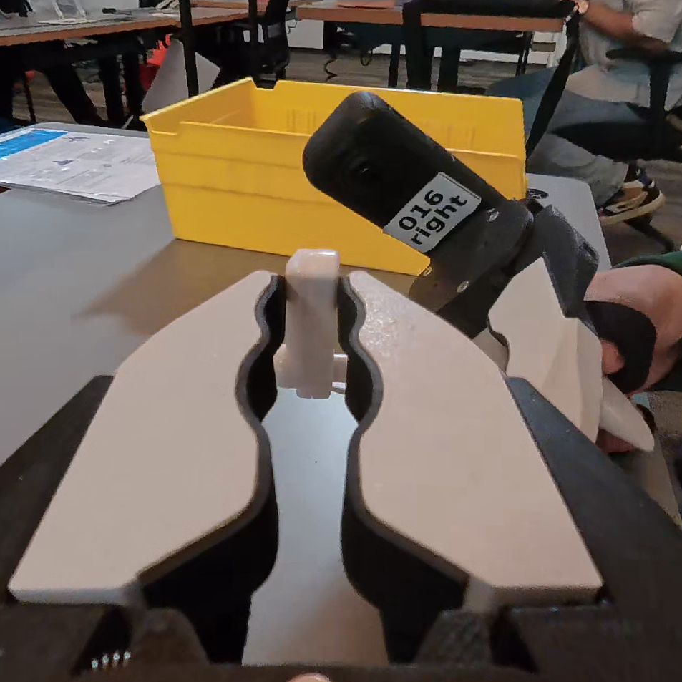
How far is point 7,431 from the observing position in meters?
0.28

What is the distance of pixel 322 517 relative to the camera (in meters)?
0.25

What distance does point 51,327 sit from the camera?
36.4cm

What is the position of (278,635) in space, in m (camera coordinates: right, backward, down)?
(-0.023, -0.207, 0.103)

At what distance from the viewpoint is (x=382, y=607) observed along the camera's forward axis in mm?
77

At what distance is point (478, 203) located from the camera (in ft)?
0.87

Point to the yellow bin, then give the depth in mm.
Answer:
[249, 184], 436 mm

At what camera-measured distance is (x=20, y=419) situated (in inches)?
11.49

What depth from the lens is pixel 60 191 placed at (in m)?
0.57

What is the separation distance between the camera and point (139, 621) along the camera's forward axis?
0.06 meters

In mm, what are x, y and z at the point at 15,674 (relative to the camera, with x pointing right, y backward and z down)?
(-32, -56, 32)
